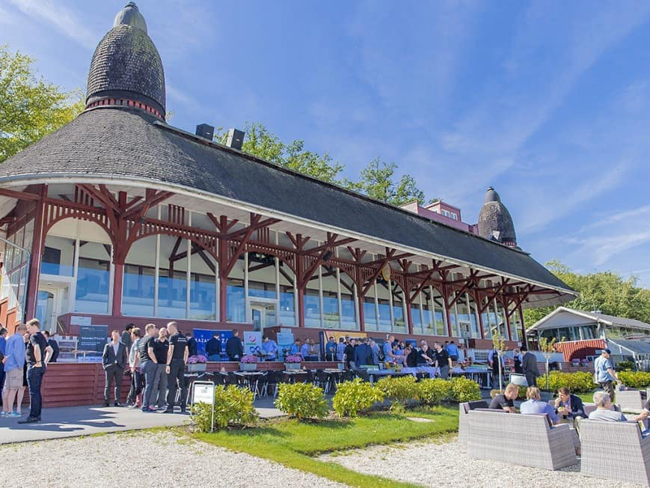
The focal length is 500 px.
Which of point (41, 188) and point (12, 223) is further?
point (12, 223)

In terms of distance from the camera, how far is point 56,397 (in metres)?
9.75

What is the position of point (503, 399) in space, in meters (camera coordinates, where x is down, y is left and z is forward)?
(2.27, -2.61, 7.32)

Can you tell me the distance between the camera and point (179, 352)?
28.4 ft

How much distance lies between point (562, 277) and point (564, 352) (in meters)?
19.2

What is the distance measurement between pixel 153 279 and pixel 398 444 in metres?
9.65

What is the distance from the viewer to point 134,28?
55.6ft

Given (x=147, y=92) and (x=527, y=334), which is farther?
(x=527, y=334)

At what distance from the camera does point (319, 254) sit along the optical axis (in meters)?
18.6

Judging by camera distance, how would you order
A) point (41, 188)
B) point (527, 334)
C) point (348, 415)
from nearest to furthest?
point (348, 415)
point (41, 188)
point (527, 334)

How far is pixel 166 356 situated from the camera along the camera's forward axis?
8621 millimetres

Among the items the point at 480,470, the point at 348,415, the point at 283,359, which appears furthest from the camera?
the point at 283,359

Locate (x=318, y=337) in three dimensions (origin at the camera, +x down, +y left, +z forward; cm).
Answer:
(335, 24, 1789)

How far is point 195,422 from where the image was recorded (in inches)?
282

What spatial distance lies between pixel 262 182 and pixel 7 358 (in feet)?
30.6

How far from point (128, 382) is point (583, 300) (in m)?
50.6

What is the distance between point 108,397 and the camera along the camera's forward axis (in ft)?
31.7

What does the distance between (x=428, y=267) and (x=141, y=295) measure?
1472 cm

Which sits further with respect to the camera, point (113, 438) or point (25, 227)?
point (25, 227)

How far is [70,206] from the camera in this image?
43.0 ft

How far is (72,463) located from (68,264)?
939 centimetres

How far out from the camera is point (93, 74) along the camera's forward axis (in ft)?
53.3

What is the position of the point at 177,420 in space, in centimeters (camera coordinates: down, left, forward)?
(275, 230, 775)
